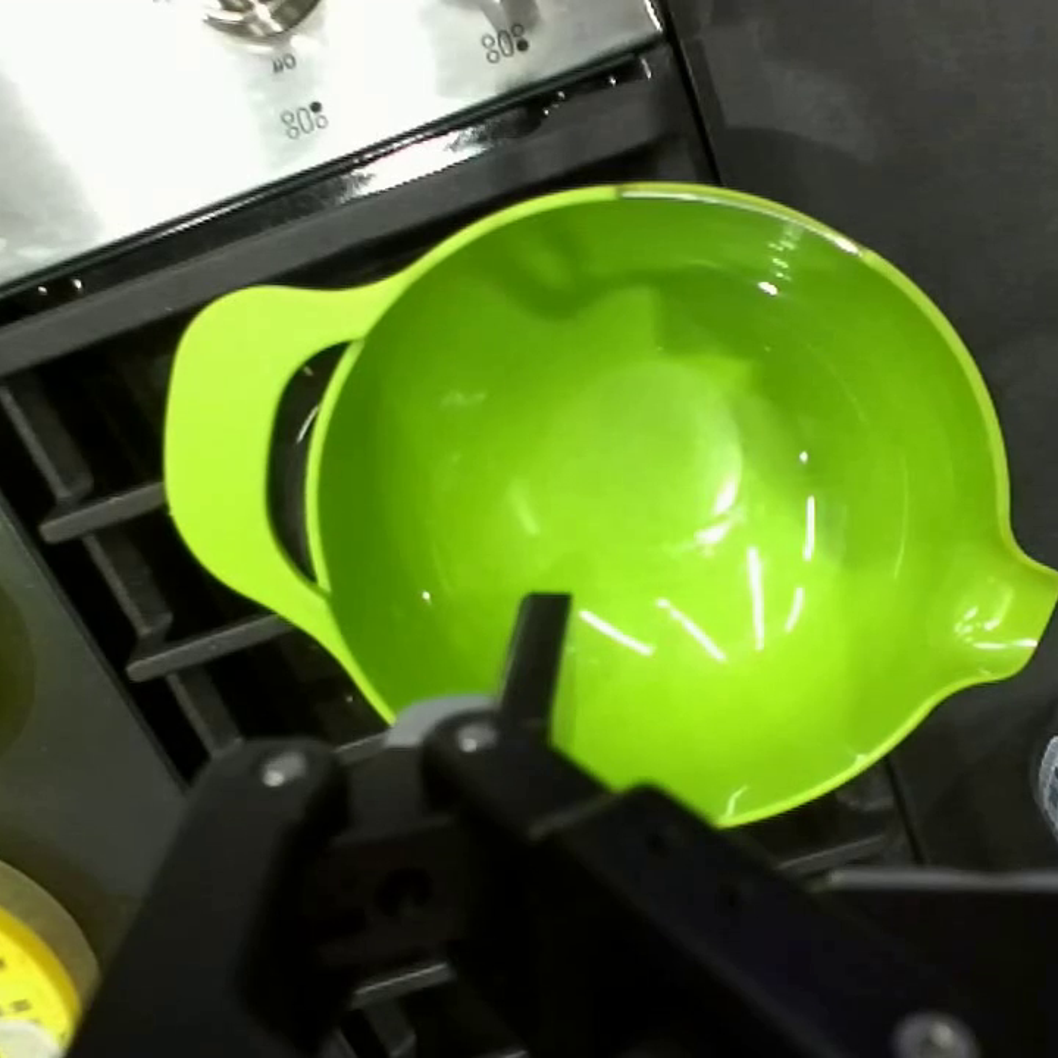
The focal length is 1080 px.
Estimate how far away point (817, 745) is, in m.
0.330
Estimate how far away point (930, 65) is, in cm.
42.7
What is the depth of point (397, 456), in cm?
31.9
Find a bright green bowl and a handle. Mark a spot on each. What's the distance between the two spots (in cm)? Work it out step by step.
Bright green bowl: at (660, 420), depth: about 35.7 cm
Handle: at (262, 328), depth: about 27.5 cm
Gap across the image: about 10.2 cm
Depth gap = 35.7 - 27.5 = 8.2 cm
Straight-line distance = sqrt(gap across the image^2 + depth gap^2) = sqrt(10.2^2 + 8.2^2) = 13.1 cm
